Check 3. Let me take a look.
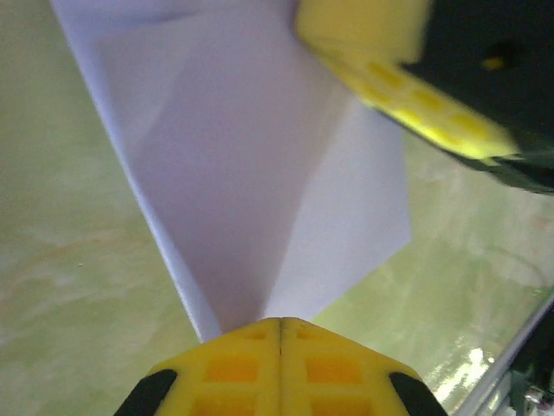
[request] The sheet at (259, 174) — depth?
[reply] 0.097 m.
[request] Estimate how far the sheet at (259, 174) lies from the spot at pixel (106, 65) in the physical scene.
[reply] 0.045 m.
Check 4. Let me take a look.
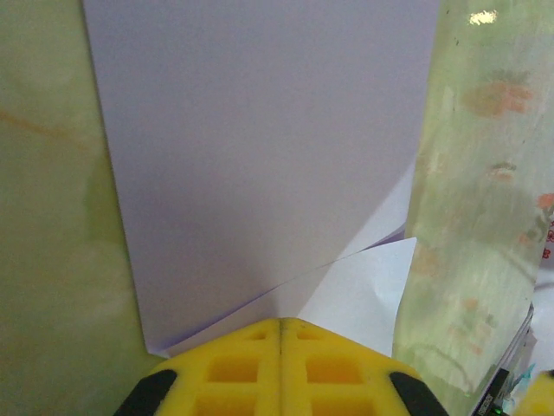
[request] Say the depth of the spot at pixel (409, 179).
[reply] 0.137 m.
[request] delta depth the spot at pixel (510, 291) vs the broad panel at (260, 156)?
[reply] 0.310 m.
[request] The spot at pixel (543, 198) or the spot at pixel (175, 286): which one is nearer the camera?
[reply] The spot at pixel (175, 286).
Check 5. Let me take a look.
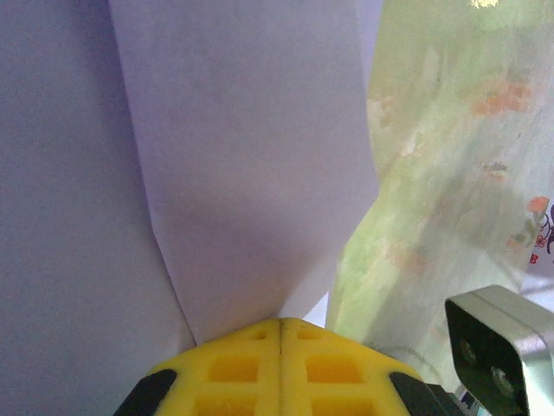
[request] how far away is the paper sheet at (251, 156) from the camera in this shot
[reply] 0.073 m.
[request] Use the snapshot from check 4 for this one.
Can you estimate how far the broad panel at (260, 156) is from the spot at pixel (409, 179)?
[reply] 0.082 m.
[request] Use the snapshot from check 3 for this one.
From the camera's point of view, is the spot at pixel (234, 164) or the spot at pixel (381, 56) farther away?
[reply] The spot at pixel (234, 164).
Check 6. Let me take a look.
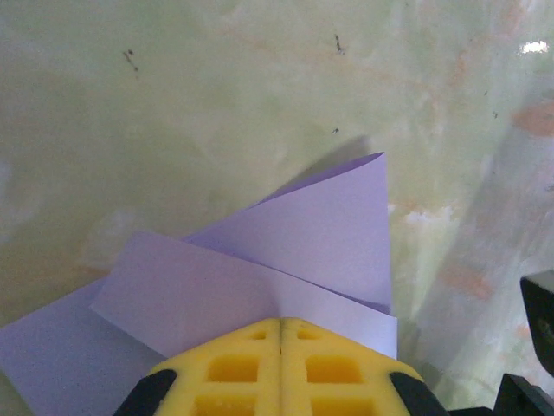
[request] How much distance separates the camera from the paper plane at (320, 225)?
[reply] 0.094 m.
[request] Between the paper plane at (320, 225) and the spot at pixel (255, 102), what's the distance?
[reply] 0.038 m.
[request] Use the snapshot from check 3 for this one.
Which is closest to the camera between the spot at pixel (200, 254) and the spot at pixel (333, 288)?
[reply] The spot at pixel (200, 254).
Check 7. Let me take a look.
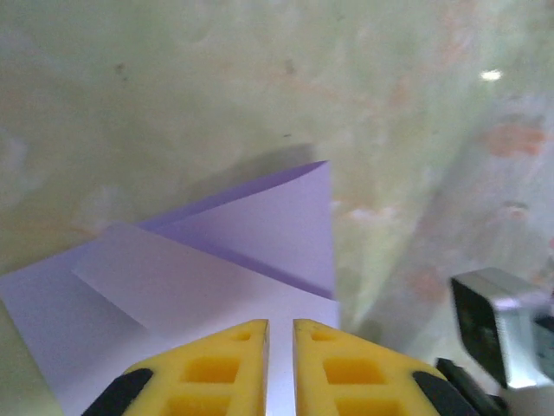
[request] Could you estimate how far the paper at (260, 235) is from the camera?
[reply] 0.114 m.
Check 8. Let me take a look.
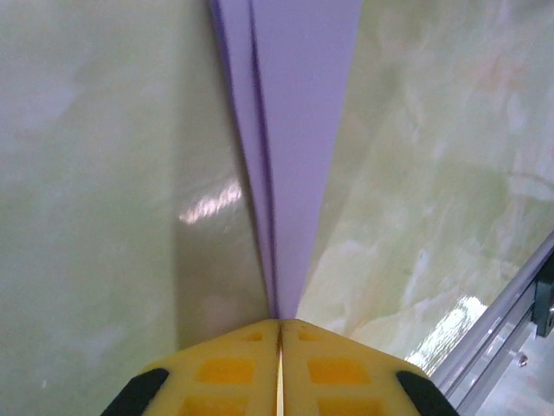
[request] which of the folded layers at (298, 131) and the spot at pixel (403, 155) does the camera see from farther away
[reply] The spot at pixel (403, 155).
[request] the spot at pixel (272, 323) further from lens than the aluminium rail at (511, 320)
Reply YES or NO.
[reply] NO.
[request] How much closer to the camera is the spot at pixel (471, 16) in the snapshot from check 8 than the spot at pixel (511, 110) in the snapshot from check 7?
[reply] 0.139 m.
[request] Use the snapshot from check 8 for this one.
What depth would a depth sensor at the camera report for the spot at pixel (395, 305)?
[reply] 0.131 m.
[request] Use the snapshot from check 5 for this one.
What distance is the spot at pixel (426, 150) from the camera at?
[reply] 0.137 m.
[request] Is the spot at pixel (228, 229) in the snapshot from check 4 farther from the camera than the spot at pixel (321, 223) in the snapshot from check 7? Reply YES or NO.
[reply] NO.
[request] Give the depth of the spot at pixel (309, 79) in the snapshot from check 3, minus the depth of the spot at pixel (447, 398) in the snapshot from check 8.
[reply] -0.099 m.
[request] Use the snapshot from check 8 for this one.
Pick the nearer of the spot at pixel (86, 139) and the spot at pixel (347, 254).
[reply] The spot at pixel (86, 139).
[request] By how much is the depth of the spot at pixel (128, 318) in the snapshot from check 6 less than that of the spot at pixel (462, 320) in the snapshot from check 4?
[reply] 0.185 m.
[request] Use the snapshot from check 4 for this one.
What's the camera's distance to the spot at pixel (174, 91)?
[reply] 0.061 m.
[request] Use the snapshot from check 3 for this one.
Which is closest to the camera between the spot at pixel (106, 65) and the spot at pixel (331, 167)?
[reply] The spot at pixel (106, 65).
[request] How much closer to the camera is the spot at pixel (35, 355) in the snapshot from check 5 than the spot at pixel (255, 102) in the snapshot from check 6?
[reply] 0.024 m.
